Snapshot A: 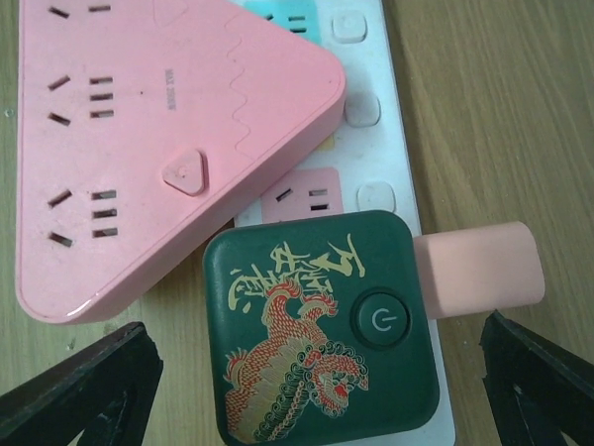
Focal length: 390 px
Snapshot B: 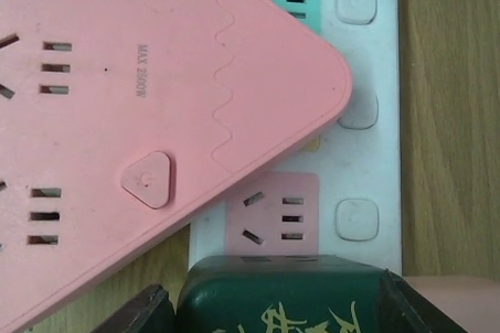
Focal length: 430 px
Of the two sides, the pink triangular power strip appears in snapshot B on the left.
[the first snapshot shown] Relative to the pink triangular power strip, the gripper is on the right.
